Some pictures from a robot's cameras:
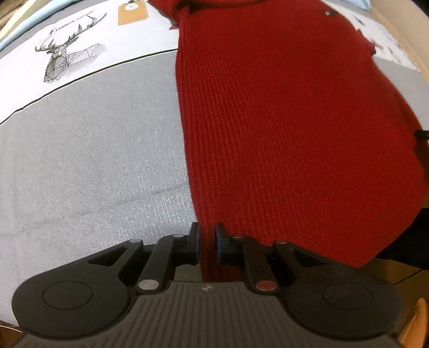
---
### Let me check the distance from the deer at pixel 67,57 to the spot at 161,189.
About 309 mm.

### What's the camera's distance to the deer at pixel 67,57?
About 236 mm.

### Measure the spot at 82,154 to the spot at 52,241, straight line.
About 104 mm.

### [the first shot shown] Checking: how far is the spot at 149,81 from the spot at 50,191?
About 180 mm.

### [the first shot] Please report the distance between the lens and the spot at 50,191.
About 175 mm.

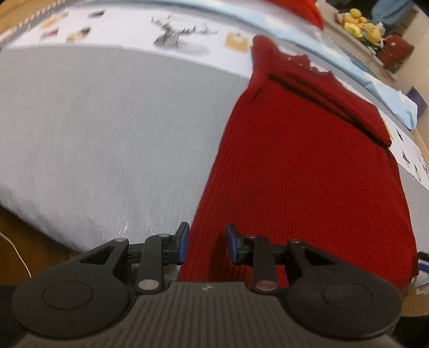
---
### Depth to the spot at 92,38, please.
About 314 mm.

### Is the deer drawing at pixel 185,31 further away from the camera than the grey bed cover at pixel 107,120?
Yes.

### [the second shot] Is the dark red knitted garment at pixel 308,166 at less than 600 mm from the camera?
Yes.

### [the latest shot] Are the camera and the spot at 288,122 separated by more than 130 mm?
Yes.

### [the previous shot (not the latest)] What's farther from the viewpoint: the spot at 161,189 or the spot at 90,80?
The spot at 90,80.

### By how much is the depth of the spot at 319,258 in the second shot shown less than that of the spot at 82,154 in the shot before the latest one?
113 mm.

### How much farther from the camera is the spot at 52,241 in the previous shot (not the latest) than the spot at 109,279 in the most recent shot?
101 mm.

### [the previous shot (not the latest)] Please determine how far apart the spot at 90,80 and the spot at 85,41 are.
About 135 mm.

